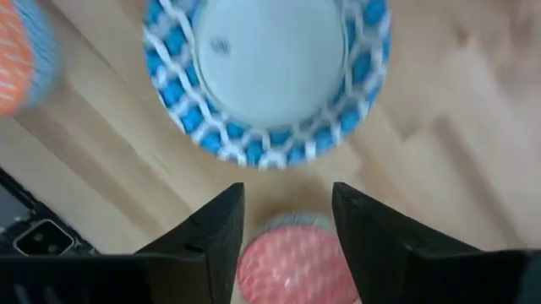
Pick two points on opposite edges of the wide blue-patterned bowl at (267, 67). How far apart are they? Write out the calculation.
Physical size ≈ 17.5 cm
Opposite edges: (154, 84), (381, 84)
Apparent size = 381 − 154 = 227 px
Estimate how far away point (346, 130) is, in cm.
22.0
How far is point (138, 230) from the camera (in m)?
0.323
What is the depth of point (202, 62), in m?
0.247
